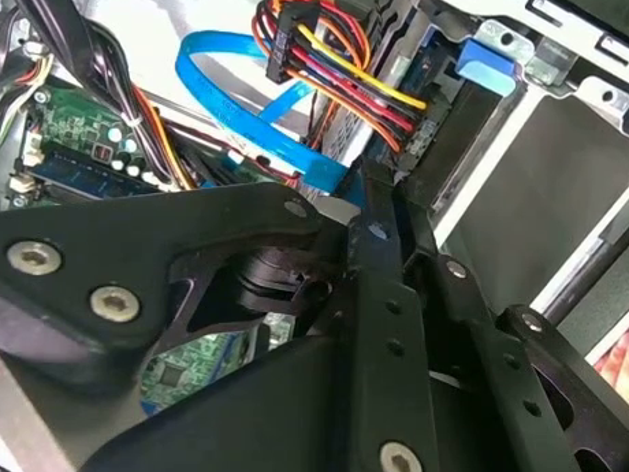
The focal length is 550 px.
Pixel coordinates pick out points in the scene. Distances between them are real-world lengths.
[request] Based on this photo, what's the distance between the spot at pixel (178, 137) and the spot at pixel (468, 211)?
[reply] 16.5 cm
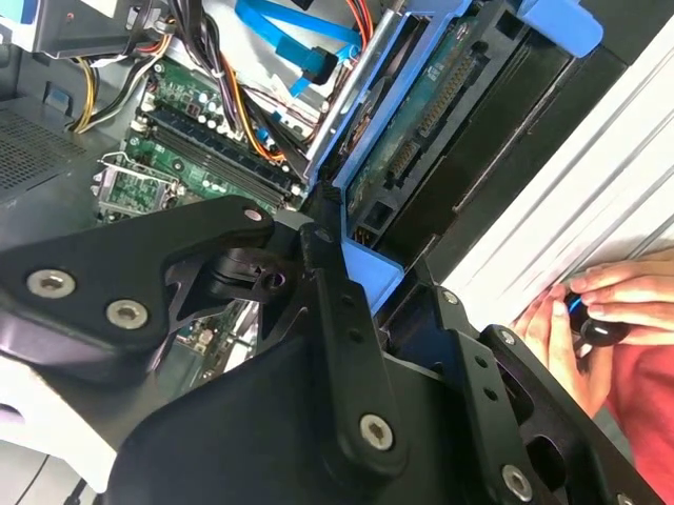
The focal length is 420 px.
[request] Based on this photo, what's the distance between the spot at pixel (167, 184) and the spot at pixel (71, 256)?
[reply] 35.1 cm
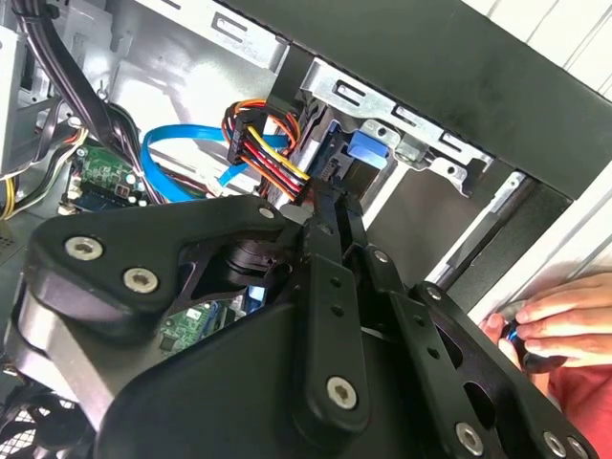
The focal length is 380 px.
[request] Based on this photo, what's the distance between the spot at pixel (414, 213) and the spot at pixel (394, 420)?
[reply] 20.1 cm
